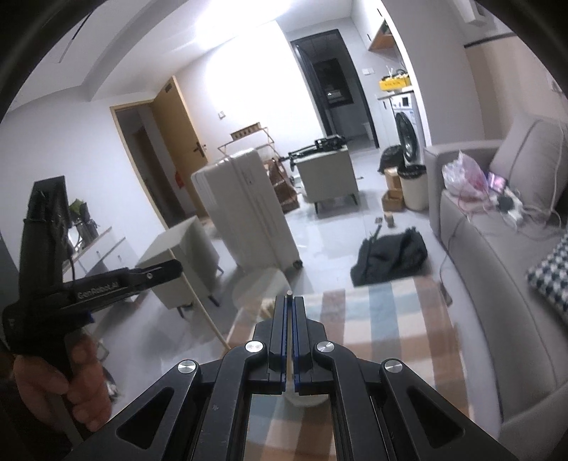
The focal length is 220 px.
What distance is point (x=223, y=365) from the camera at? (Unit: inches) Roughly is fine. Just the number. 3
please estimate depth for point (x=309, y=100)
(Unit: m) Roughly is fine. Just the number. 2.25
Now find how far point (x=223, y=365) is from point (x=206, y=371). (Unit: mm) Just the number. 9
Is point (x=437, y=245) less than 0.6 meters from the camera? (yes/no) no
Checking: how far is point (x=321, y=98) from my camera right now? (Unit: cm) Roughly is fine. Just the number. 279
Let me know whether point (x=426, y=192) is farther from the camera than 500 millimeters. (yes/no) yes
